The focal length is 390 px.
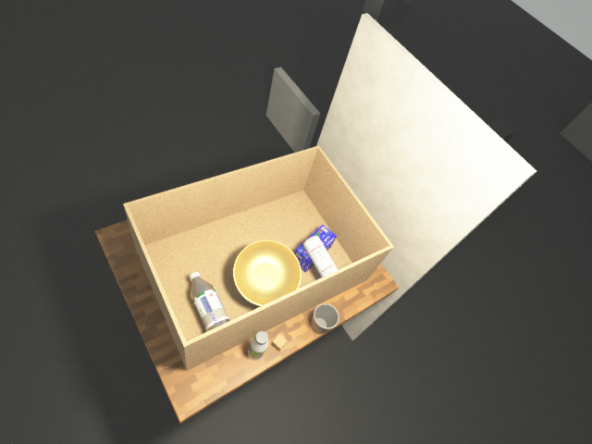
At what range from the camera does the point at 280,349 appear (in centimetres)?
106.8

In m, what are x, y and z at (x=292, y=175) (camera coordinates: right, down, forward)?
(-0.011, -0.153, 1.291)

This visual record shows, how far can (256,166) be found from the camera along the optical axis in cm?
114.6

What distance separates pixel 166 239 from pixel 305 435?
1.016 m

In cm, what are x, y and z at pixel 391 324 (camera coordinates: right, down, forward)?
(47.6, 50.9, 195.8)

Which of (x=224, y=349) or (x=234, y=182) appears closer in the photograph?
(x=224, y=349)

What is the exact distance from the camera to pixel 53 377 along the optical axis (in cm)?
154.3

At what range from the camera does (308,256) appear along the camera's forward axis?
1.179 m

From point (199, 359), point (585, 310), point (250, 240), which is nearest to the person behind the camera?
point (199, 359)

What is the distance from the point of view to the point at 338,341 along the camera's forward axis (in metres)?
1.853

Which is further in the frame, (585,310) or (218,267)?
(585,310)

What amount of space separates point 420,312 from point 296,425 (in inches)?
33.18

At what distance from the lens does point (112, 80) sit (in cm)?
248.8

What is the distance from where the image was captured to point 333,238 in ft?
4.048

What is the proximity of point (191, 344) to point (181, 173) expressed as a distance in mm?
1516

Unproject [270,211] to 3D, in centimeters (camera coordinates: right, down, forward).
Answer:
(-8.6, -3.6, 133.4)

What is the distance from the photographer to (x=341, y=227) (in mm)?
1272

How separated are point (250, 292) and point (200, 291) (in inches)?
5.31

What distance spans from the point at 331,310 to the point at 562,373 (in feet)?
5.327

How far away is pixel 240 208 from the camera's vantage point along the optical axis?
1289mm

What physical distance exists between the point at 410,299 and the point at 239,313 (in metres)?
1.214

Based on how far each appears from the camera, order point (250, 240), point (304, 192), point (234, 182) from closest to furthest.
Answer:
1. point (234, 182)
2. point (250, 240)
3. point (304, 192)
